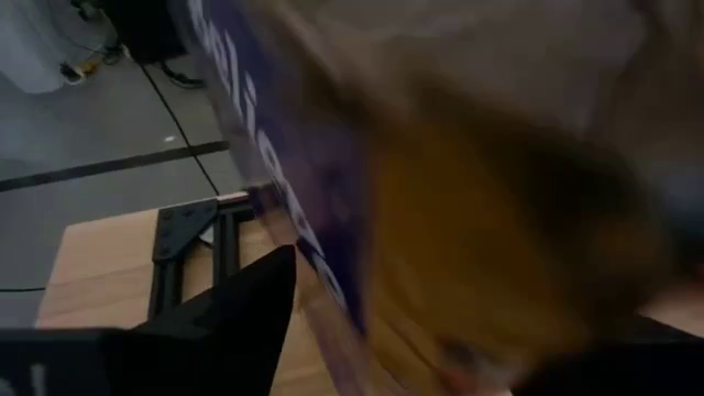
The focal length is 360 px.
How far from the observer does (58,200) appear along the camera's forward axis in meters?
1.488

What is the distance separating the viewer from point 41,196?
1507mm

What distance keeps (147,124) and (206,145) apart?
0.388 m

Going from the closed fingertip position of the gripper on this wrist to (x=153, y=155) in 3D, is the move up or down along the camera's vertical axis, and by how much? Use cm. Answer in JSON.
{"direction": "up", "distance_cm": 22.9}

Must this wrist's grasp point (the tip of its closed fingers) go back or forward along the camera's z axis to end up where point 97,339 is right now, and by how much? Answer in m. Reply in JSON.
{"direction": "back", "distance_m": 0.075}

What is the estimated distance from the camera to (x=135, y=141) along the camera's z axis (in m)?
1.697

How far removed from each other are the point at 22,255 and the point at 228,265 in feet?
4.990

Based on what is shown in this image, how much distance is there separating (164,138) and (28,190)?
1.951ft

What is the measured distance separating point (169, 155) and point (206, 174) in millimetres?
235

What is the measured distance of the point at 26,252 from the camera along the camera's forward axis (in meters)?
1.343

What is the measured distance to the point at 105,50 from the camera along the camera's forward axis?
86.56 inches

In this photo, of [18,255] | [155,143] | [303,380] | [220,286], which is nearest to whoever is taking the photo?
[220,286]

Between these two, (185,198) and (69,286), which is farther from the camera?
(185,198)

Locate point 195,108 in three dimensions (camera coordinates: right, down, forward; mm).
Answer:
(-817, -477, 1821)

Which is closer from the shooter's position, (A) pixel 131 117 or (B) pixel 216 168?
(B) pixel 216 168

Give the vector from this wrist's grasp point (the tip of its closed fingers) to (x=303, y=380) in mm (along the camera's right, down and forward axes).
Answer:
(-52, 126, 177)

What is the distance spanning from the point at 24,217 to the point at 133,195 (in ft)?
1.440

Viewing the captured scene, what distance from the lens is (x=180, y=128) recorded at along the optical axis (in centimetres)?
172.5

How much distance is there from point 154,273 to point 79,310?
73 mm

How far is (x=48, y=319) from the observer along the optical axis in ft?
1.053

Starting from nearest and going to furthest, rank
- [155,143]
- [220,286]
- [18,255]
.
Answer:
1. [220,286]
2. [18,255]
3. [155,143]

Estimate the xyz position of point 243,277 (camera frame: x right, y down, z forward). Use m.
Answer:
(-0.025, 0.017, 0.080)

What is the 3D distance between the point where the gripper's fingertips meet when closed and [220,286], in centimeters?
5.1

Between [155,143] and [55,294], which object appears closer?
[55,294]

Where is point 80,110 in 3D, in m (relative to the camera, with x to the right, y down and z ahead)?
(-1.456, -0.483, 1.876)

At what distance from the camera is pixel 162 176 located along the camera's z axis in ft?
5.058

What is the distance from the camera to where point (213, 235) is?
0.349 meters
